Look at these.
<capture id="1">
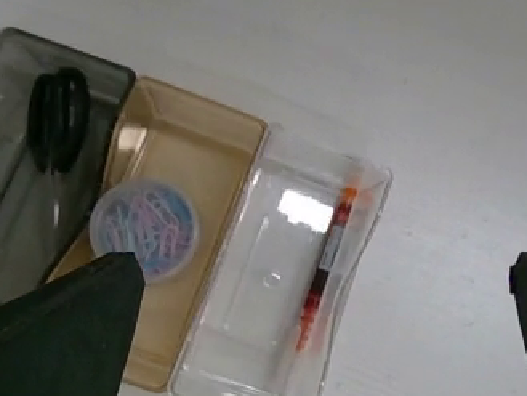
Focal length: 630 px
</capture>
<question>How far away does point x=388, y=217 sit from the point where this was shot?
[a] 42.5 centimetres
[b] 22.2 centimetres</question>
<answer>a</answer>
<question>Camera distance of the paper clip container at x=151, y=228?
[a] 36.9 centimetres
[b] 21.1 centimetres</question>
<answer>a</answer>
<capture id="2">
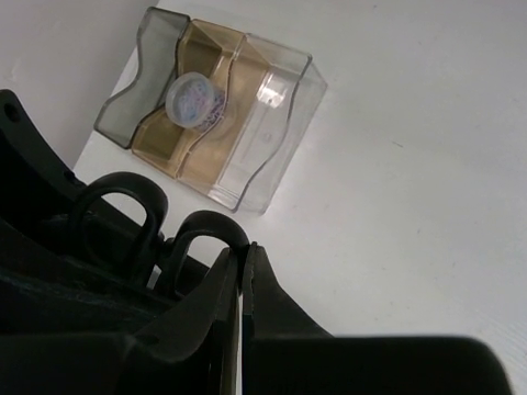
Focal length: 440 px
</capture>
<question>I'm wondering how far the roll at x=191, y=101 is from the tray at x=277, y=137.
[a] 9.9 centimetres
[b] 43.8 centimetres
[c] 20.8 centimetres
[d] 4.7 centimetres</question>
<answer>a</answer>
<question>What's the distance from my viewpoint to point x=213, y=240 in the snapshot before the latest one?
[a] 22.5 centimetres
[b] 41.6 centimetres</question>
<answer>b</answer>
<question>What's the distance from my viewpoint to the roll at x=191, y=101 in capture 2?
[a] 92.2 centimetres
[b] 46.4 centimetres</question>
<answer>b</answer>
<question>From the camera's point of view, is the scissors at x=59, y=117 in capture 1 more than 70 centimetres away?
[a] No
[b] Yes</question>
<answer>a</answer>
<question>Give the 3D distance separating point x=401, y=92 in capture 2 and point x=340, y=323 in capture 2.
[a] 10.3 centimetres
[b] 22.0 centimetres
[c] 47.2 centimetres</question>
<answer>b</answer>
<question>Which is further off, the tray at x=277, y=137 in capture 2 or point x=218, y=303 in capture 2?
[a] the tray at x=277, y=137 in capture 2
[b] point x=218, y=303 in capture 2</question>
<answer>a</answer>
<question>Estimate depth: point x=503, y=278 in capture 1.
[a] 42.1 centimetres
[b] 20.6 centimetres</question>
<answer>a</answer>
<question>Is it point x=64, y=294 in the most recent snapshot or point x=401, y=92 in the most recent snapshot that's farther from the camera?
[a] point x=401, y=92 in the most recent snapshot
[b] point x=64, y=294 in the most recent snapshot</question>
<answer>a</answer>
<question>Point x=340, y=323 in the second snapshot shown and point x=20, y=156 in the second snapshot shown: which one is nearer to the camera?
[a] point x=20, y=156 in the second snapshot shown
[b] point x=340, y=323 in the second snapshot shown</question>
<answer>a</answer>
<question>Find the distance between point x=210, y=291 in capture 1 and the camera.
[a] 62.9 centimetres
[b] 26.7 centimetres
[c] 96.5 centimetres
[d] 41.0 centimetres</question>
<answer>d</answer>
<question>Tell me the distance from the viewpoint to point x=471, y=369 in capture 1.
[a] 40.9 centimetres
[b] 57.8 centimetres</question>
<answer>a</answer>
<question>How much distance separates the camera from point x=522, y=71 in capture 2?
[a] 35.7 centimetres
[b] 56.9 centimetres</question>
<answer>a</answer>
